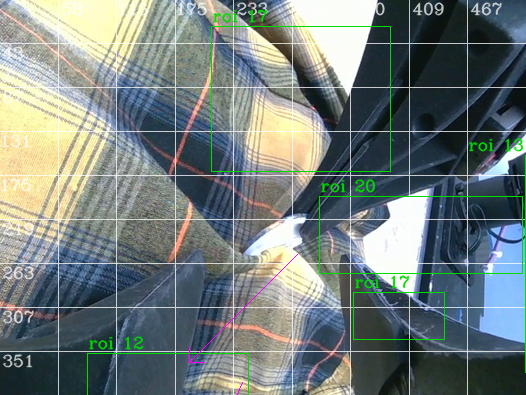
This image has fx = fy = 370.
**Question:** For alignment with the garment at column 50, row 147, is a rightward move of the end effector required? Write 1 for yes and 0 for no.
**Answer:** 0

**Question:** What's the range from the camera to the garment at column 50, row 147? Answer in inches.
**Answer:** The camera is 5.2in from the garment at column 50, row 147.

